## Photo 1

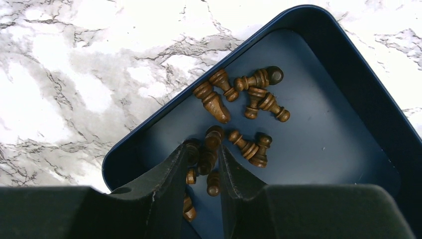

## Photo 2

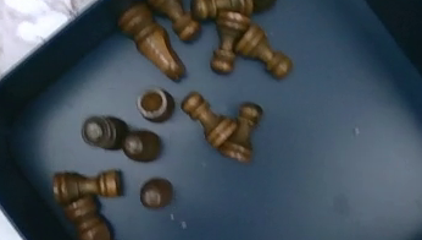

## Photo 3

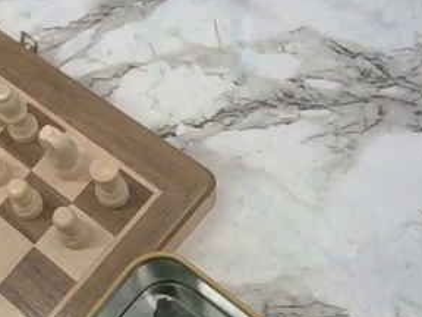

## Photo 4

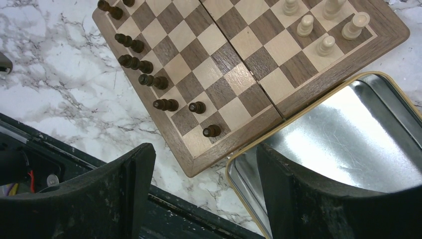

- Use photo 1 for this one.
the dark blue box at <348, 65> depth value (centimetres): 14.1
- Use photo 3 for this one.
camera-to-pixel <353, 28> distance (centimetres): 39.4
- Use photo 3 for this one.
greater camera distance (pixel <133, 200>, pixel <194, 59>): pixel <194, 59>
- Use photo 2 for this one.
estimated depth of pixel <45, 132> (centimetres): 26.3
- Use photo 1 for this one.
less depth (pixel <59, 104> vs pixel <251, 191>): pixel <251, 191>
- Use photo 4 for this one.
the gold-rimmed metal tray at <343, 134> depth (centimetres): 24.4
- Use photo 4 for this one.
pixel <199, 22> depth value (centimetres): 27.1
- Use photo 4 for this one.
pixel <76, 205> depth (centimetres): 6.5
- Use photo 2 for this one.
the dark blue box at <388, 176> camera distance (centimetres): 26.3
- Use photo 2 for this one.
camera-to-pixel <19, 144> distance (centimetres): 26.2
